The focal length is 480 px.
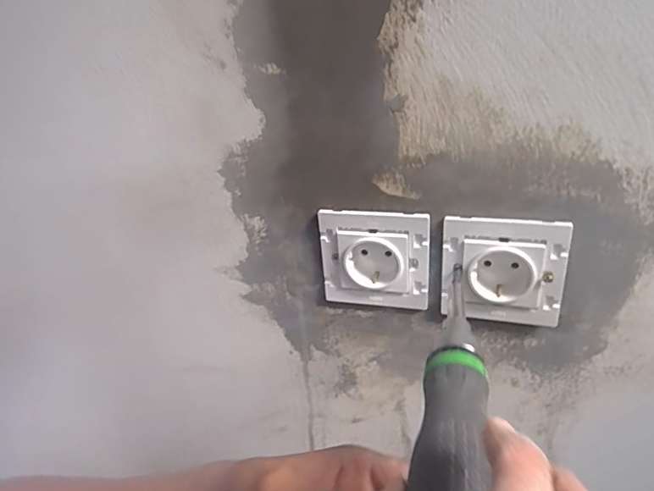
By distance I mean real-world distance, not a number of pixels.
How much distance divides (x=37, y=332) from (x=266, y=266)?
23.9 cm

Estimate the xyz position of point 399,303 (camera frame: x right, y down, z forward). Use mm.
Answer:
(58, 47, 389)

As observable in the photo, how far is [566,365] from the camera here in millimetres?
376

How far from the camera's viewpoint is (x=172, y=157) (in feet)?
1.257

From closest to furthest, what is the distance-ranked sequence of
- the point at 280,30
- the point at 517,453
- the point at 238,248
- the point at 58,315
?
the point at 517,453
the point at 280,30
the point at 238,248
the point at 58,315

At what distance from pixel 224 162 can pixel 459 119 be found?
6.95 inches

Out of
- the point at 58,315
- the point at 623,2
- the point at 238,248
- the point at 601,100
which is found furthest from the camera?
the point at 58,315

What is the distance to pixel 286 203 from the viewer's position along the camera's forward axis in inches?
14.76

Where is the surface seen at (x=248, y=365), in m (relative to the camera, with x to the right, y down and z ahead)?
(-0.078, 0.119, 0.479)

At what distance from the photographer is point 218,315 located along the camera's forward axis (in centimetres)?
45.6

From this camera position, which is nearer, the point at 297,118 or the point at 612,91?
the point at 612,91

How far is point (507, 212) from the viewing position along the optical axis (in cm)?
33.1

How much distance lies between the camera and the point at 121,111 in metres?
0.372

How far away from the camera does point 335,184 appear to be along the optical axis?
13.90 inches

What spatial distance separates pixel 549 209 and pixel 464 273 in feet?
0.237

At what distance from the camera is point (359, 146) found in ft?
1.088

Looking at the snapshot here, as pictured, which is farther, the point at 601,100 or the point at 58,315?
the point at 58,315

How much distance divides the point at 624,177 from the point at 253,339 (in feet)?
1.072

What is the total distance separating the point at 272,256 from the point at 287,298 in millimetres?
42

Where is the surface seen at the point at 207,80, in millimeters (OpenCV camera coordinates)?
(-86, -118, 348)

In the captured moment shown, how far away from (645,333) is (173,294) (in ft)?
1.280

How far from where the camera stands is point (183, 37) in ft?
1.100

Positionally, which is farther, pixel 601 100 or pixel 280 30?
pixel 280 30
